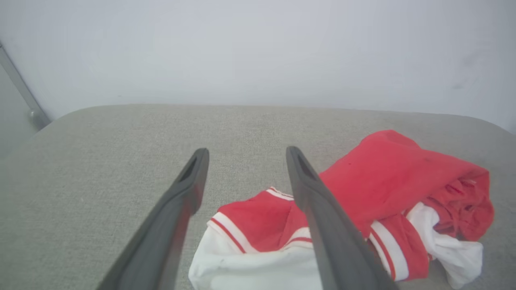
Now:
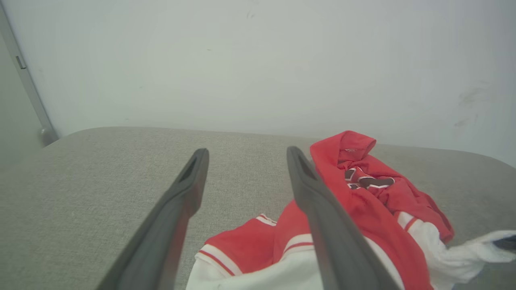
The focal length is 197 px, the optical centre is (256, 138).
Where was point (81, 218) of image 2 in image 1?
[91, 203]
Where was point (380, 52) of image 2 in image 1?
[383, 12]
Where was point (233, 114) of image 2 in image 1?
[229, 86]
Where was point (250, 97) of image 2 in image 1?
[246, 66]
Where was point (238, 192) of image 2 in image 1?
[244, 167]
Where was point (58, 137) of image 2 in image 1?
[49, 120]
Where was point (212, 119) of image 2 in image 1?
[207, 91]
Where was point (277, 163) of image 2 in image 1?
[280, 136]
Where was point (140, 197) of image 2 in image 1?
[147, 178]
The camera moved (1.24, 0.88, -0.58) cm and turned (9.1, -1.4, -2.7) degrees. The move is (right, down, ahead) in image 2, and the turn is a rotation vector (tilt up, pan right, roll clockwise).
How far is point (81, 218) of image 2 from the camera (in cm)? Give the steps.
Match in image 1: (91, 203)
Lens distortion: too large to triangulate
Estimated depth ≈ 22.8 cm
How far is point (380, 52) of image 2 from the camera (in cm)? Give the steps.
Match in image 1: (383, 12)
Lens distortion: small
Corrected for the turn = (383, 12) rotated by (-9.1, 1.4, 2.7) degrees = (384, 56)
Disparity in x = 384 - 380 = 4 px, too small to triangulate
Estimated depth ≈ 54.8 cm
